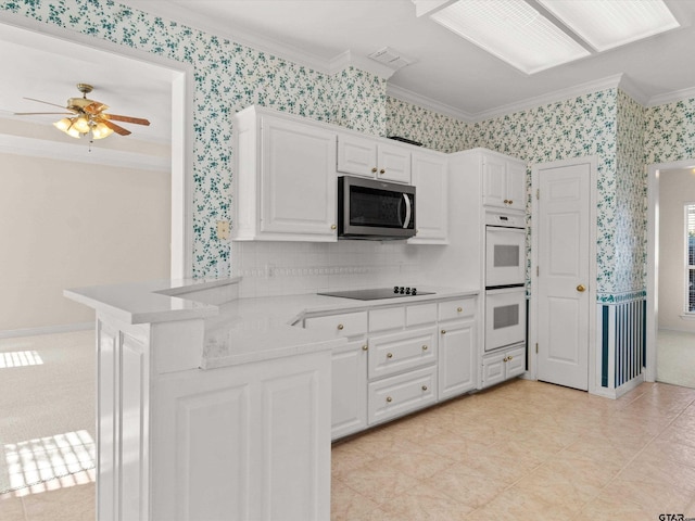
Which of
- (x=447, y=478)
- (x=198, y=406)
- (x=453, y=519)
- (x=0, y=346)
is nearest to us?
(x=198, y=406)

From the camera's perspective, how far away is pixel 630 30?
288 centimetres

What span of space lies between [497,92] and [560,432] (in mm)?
3082

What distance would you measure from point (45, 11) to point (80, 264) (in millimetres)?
4893

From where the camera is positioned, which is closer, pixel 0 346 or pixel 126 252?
pixel 0 346

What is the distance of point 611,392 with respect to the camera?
3809 mm

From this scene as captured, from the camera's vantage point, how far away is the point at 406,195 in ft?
11.5

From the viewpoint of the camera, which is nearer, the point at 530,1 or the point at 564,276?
the point at 530,1

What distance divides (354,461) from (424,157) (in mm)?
2475

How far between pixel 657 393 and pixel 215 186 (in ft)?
13.7

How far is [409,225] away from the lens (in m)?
3.57

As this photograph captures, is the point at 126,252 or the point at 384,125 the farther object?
the point at 126,252

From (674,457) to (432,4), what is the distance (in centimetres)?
307

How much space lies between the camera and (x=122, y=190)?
678cm

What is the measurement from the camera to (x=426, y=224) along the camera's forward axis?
3.83m

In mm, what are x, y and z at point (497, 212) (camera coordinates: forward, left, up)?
(4020, -1380, 444)

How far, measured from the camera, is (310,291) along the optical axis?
3443mm

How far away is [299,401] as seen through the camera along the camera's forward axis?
129cm

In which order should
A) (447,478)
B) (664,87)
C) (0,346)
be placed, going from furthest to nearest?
(0,346) > (664,87) > (447,478)

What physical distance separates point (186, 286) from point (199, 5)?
1.87 metres

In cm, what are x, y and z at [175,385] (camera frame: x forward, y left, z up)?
(109, 43, -31)

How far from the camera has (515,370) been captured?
166 inches

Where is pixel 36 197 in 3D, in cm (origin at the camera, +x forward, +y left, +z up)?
(602, 428, 87)
